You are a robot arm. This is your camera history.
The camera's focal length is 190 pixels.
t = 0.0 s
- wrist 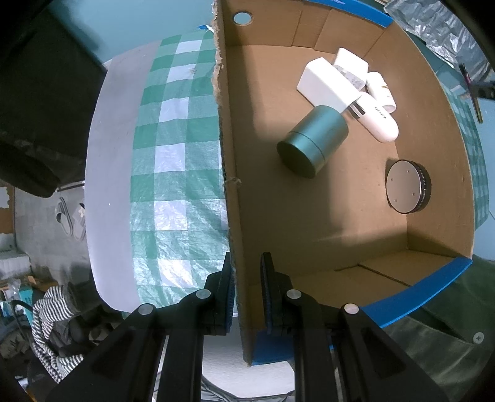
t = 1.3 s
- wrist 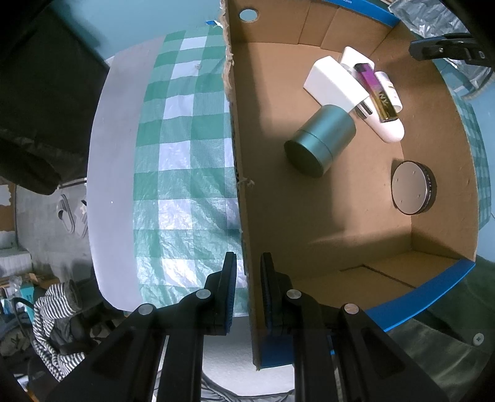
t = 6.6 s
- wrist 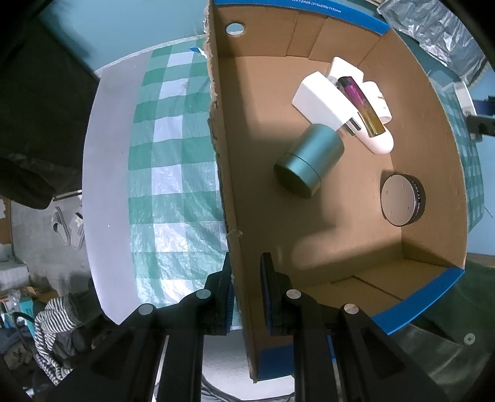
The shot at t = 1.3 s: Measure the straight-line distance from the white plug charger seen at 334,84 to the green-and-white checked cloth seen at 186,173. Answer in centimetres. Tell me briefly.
Straight line: 16.8 centimeters.
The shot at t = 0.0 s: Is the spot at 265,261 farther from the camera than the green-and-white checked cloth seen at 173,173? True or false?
false
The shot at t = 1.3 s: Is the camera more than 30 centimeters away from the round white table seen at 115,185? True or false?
false
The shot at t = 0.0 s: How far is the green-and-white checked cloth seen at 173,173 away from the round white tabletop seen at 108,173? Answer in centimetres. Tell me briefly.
Approximately 8.9 centimeters.
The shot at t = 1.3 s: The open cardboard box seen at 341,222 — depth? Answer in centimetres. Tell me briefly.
Estimated at 17.8 centimeters.
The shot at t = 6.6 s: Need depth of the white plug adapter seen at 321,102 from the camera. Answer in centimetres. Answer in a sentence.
It's roughly 14.9 centimeters from the lens.
